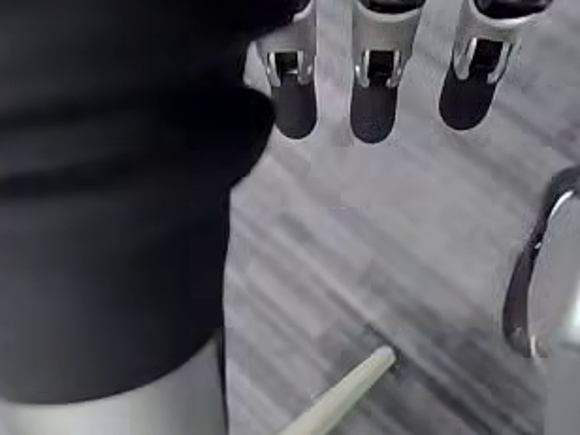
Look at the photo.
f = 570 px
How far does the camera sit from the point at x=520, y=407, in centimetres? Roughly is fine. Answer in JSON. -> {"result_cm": 59}
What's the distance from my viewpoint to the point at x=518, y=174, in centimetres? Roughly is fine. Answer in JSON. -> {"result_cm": 57}
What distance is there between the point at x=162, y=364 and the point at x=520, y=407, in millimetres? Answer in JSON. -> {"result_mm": 613}
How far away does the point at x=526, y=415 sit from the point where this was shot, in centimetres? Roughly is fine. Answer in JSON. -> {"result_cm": 59}
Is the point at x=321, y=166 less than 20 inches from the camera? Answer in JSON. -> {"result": false}
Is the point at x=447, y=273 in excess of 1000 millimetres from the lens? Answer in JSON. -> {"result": false}
